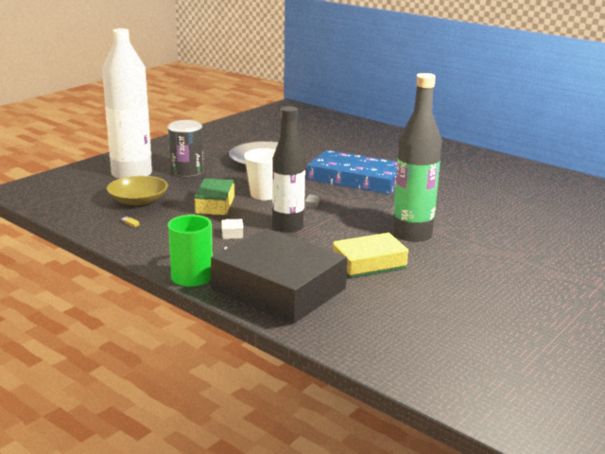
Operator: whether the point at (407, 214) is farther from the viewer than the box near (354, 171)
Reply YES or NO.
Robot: NO
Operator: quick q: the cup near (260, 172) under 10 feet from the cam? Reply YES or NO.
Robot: YES
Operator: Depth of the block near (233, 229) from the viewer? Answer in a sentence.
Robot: In camera coordinates, the block near (233, 229) has a depth of 4.7 feet.
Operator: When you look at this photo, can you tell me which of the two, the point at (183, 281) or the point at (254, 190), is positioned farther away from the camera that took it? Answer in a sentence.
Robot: Between the point at (254, 190) and the point at (183, 281), the one that lies farther from the camera is the point at (254, 190).
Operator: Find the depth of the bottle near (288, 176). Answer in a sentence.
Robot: The range from the camera to the bottle near (288, 176) is 4.6 feet.
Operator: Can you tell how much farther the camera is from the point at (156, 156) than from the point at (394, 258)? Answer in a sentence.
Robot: Along the optical axis, the point at (156, 156) lies beyond the point at (394, 258) by 1.6 feet.
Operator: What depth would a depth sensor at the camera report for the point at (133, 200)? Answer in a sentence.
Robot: The z-distance from the camera to the point at (133, 200) is 5.0 feet.
